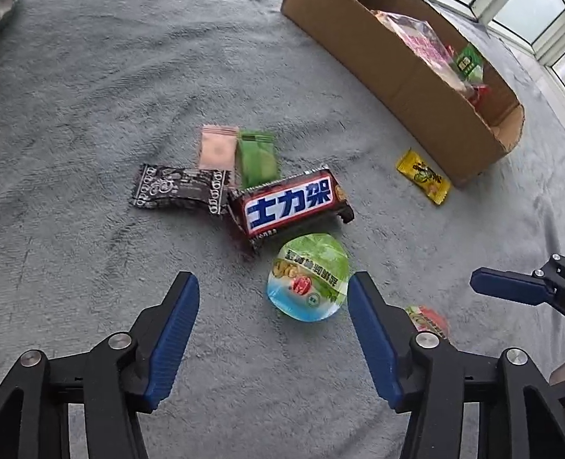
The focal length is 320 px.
The surface at (135, 334) or the surface at (135, 107): which one is farther away from the camera? Reply in plain English. The surface at (135, 107).
At what distance from the camera does the surface at (209, 138) appear? I need it in cm. Reply in plain English. The camera is 18.3 cm from the surface at (209, 138).
I'm trying to figure out if the surface at (187, 224) or the surface at (456, 291) is closer to the camera. Which? Reply in plain English. Going with the surface at (187, 224).
Depth estimate for the surface at (48, 282), please. I need it in cm. Reply in plain English. The depth is 12.3 cm.
Depth reading at the surface at (319, 141)? I need it in cm. Reply in plain English. Roughly 21.6 cm.
how far is the surface at (209, 138) from the surface at (135, 334) in real life
I need it in cm. Reply in plain English. Looks like 13.5 cm.
Length of the straight line joining the surface at (135, 107) and the surface at (187, 224)? I need it in cm. Reply in plain English. I get 8.4 cm.
